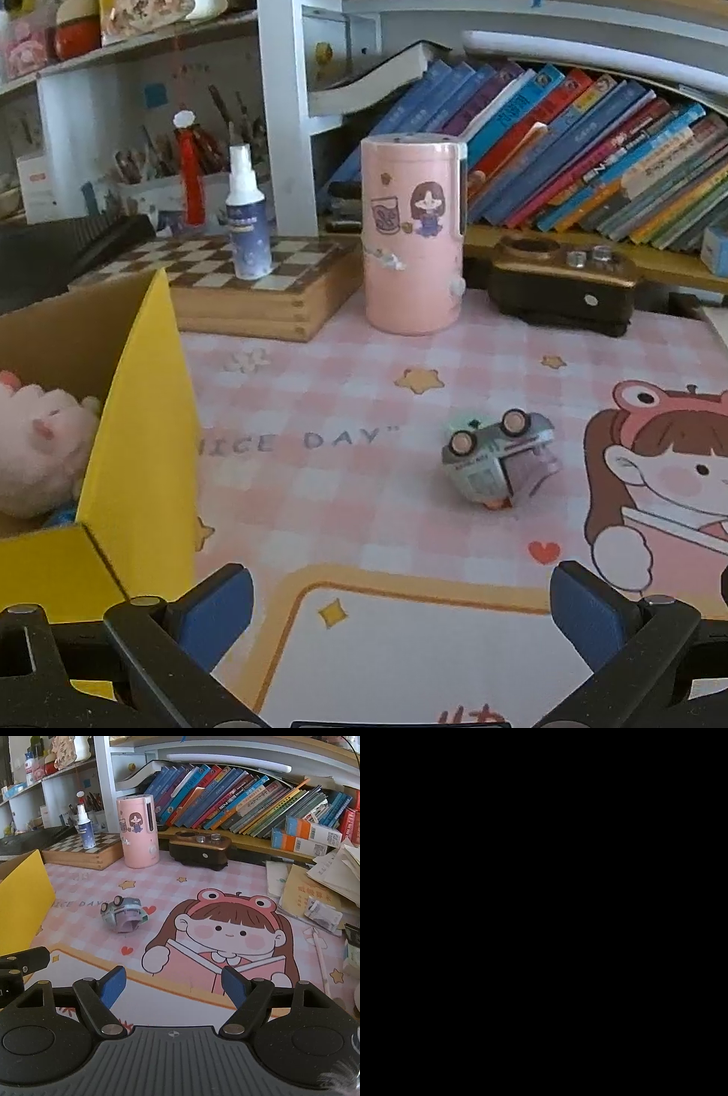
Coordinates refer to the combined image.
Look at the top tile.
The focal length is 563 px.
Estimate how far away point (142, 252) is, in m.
0.550
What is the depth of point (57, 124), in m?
0.598
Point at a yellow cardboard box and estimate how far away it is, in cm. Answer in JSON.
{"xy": [11, 572], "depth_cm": 13.6}
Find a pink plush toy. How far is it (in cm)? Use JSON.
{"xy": [26, 448], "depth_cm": 24.3}
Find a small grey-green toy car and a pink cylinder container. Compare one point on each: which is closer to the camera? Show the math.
Small grey-green toy car: at (499, 461), depth ≈ 28.1 cm
Pink cylinder container: at (413, 234), depth ≈ 41.2 cm
Depths: 28.1 < 41.2
Closer: small grey-green toy car
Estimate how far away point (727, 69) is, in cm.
47.6
